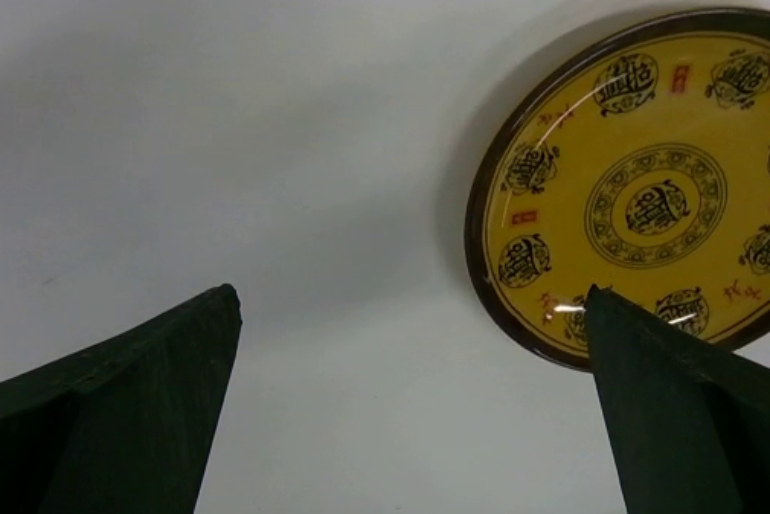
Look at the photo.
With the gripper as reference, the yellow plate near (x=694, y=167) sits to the right.
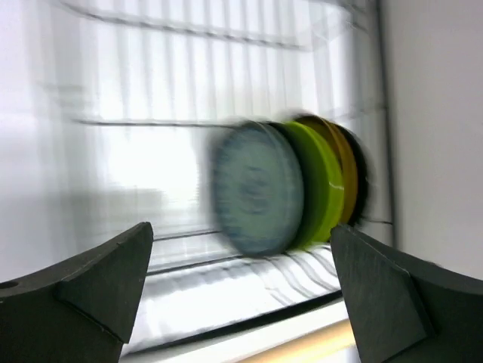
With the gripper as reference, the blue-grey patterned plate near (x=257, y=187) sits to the right.
